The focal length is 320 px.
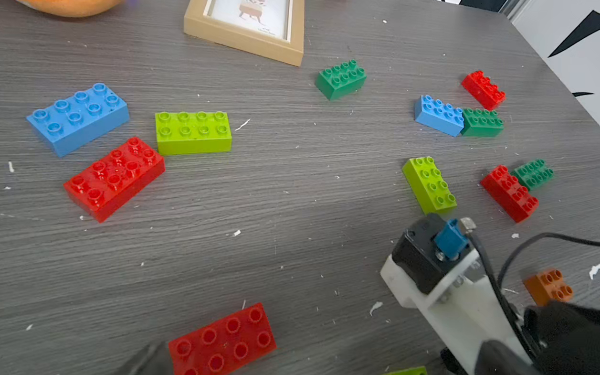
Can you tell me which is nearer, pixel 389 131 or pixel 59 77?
pixel 59 77

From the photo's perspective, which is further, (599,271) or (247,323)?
(599,271)

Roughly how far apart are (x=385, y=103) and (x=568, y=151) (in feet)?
1.099

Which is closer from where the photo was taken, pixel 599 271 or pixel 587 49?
pixel 599 271

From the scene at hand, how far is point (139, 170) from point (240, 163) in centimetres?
8.9

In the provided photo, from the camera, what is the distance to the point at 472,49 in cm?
59.3

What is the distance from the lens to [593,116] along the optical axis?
25.34 inches

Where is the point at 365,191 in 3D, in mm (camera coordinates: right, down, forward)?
(72, 4, 340)

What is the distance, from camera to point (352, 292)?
27.8cm

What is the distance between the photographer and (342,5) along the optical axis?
0.540 metres

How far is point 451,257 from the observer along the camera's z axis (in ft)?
0.554

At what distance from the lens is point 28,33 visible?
1.082 ft

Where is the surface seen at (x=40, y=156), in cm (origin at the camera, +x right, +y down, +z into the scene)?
(-20.7, -2.3, 26.9)

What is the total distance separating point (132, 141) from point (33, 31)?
7.03 inches

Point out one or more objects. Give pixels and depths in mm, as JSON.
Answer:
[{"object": "red brick", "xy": [222, 347], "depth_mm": 216}]

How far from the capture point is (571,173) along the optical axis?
469 millimetres

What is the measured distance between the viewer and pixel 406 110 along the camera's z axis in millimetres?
435

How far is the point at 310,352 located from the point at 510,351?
0.187 meters
